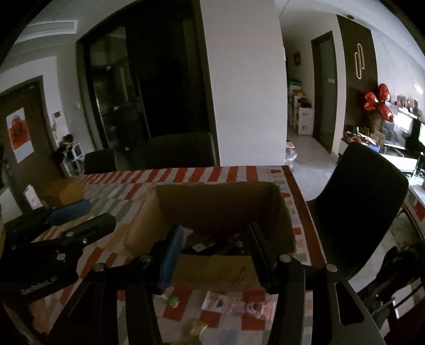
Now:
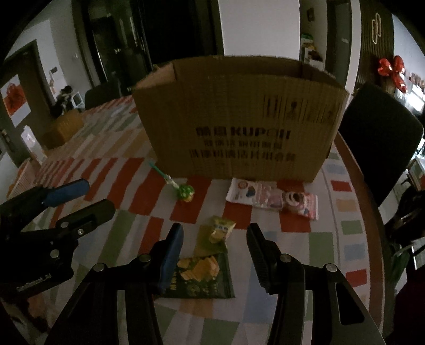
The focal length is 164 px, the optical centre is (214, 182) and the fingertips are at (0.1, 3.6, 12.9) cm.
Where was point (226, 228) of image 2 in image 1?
[200, 328]
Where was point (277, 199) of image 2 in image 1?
[240, 309]
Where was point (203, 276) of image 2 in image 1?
out of view
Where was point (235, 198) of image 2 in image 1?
[208, 307]
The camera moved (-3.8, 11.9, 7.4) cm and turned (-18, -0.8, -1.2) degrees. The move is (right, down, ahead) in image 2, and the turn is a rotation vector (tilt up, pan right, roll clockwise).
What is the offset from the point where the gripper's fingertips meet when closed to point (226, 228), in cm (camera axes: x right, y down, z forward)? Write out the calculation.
Same point in image 1: (200, 328)
Lens distortion: too large to triangulate
Depth by eye ~ 18.1 cm
Right of the camera = (x - centre x) * depth / focal length = (226 - 214) * 18.1 / 164 = 1.3 cm
Down from the camera = (y - centre y) * depth / focal length = (228 - 182) * 18.1 / 164 = 5.1 cm
Offset = (right, down, depth) - fingertips = (1.3, 5.1, 18.1) - (0.1, 3.6, 12.9) = (1.2, 1.5, 5.2) cm
Between the fingers? no
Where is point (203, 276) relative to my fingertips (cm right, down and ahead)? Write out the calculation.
Same point in image 1: out of view, so can't triangulate
Depth by eye ~ 15.2 cm
Right of the camera ~ -1.2 cm
Down from the camera ~ 9.8 cm
Offset = (right, down, depth) - fingertips = (-1.2, 9.8, 15.2) - (0.1, 3.6, 12.9) = (-1.3, 6.2, 2.3) cm
Between the fingers? no
